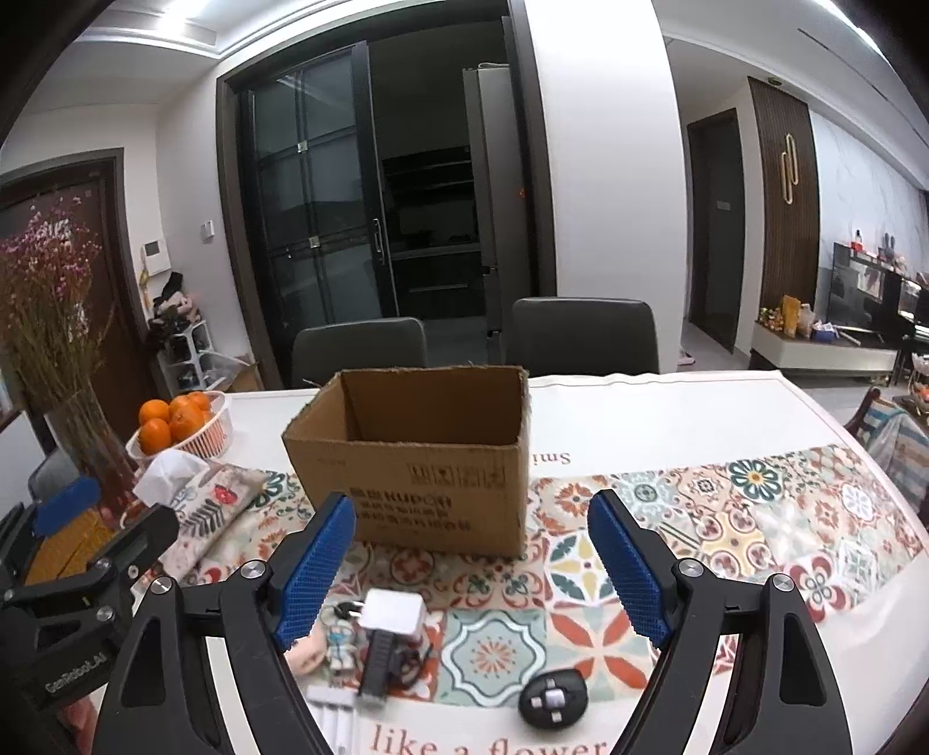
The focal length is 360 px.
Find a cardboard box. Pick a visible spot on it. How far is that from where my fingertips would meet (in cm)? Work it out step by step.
Where the fingertips would meet: at (473, 498), depth ~ 12.9 cm
Cardboard box: at (427, 452), depth ~ 27.9 cm
Forward = object depth - fingertip depth = 27.9 - 12.9 = 15.0 cm
Right of the fingertips ~ -3.4 cm
Down from the fingertips ~ 0.4 cm
Distance = sqrt(forward**2 + right**2 + down**2) = sqrt(15.0**2 + (-3.4)**2 + 0.4**2) = 15.4 cm
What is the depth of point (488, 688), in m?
0.22
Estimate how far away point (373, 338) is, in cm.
79.3
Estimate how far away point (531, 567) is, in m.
0.33
